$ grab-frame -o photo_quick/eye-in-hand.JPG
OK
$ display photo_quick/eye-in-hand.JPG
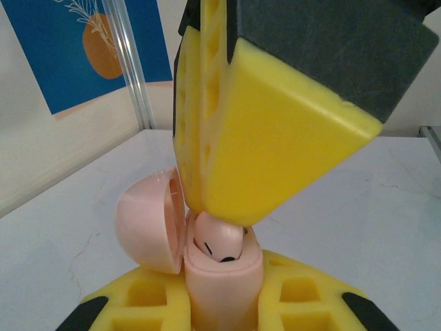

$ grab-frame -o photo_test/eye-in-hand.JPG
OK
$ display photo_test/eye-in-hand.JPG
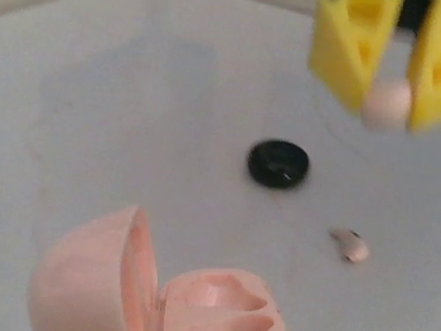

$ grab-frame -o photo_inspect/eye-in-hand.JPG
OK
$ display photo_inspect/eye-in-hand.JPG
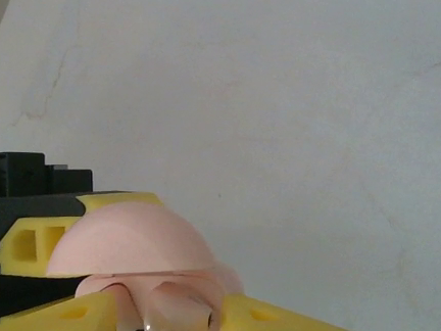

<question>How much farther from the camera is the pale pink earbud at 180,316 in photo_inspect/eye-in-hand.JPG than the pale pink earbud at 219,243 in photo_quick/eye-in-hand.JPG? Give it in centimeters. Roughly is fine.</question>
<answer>3 centimeters</answer>
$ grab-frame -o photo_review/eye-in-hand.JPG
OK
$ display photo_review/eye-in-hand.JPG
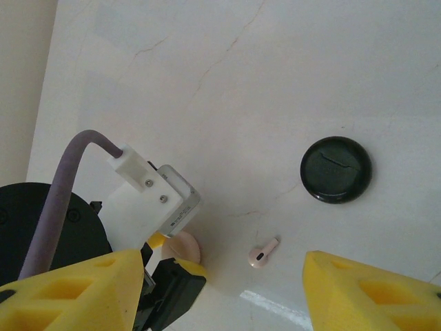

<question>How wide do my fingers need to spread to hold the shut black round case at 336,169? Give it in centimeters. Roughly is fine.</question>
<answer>5 centimeters</answer>
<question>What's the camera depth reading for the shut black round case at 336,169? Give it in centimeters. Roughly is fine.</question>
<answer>19 centimeters</answer>
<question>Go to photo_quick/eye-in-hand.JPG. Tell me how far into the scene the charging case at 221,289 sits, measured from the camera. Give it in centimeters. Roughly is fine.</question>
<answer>6 centimeters</answer>
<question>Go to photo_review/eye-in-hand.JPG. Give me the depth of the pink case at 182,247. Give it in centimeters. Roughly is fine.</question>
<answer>28 centimeters</answer>
